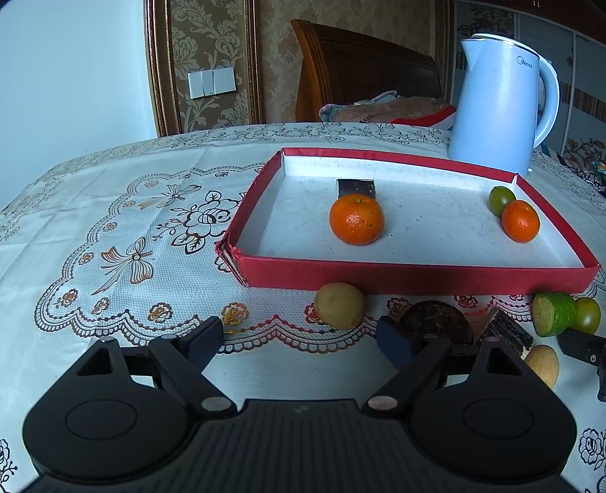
In the comparison between the yellowish round fruit at x=339, y=305 and the white switch plate at x=209, y=82, the closer to the camera is the yellowish round fruit.
Out of the surface at x=103, y=211 and the surface at x=380, y=293, the one further from the camera is the surface at x=103, y=211.
The surface at x=229, y=358 appears at a camera distance of 14.6 cm.
Taking depth into account, the surface at x=229, y=358 and the white switch plate at x=209, y=82 are 91.1 cm apart.
Along the camera's viewing axis, the surface at x=244, y=47 is 79.4 cm out.
